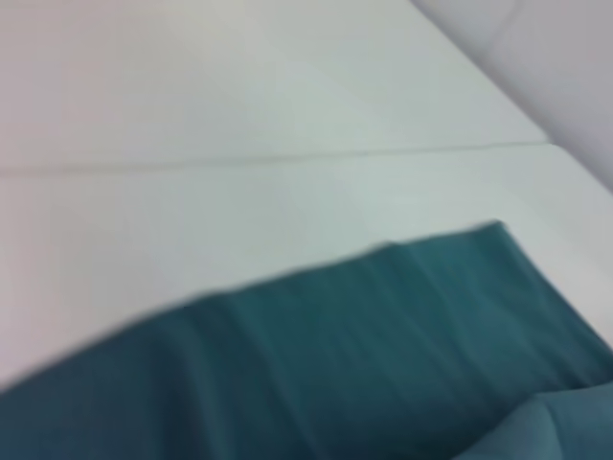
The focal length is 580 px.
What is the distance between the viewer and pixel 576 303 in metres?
0.56

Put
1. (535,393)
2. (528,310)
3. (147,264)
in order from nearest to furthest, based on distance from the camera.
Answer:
(147,264)
(535,393)
(528,310)

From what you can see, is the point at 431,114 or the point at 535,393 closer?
the point at 535,393

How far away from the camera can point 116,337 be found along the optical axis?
0.30 m

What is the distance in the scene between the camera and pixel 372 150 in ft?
1.92

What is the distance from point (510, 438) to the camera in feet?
1.24

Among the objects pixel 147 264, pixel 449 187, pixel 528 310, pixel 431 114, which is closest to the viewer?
pixel 147 264

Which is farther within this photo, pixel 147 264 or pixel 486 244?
pixel 486 244

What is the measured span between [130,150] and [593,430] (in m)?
0.38

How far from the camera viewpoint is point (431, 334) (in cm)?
42.2

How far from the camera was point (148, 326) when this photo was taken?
31.9cm

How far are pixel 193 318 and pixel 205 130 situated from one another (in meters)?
0.19

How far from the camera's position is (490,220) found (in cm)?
59.9

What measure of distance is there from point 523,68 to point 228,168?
0.68 metres

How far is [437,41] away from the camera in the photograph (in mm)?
954

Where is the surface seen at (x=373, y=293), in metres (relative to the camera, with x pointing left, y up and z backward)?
(-0.053, -0.044, -0.425)

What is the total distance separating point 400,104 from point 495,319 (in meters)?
0.32

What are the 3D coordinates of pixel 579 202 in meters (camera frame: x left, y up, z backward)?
(-0.358, 0.040, -0.754)

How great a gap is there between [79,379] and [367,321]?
195 millimetres

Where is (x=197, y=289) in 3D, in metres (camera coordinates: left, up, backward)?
(0.062, -0.034, -0.354)

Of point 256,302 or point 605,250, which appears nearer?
point 256,302

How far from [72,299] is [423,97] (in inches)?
22.27

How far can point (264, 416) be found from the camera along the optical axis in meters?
0.31
